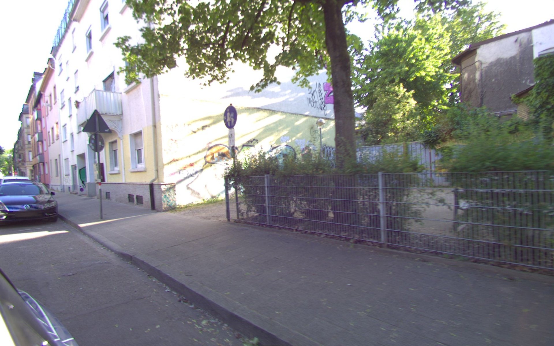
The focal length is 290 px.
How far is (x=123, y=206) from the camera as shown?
11.9 m

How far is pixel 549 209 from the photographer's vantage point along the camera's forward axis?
9.82 ft

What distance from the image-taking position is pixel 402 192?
4.35 meters

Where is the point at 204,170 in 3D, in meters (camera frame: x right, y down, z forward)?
(-2.63, -0.04, 11.05)

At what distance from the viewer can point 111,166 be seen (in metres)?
15.0

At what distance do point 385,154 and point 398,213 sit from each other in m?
1.03

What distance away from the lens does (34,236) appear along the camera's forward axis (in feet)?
24.4

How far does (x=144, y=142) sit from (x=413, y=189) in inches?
395

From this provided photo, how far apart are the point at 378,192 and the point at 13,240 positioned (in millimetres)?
8497

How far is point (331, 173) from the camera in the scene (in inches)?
198

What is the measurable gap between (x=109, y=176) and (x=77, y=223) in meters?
6.92

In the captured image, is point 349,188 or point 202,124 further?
point 202,124

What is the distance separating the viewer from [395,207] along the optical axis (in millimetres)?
4474

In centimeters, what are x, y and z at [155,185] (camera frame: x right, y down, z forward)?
(-406, 47, 998)

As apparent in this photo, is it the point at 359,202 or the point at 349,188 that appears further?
the point at 349,188

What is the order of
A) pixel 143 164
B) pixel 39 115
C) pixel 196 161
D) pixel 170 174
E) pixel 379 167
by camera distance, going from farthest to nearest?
pixel 39 115
pixel 143 164
pixel 196 161
pixel 170 174
pixel 379 167

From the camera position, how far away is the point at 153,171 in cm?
1061

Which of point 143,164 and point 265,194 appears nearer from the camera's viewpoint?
point 265,194

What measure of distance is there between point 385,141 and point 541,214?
8.47 feet

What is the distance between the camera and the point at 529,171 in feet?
10.7

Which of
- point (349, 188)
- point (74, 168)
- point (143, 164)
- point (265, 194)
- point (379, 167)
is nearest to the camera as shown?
point (379, 167)

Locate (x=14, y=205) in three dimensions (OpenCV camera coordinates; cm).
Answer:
(-809, 101, 901)

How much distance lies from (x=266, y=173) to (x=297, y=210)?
1.07m
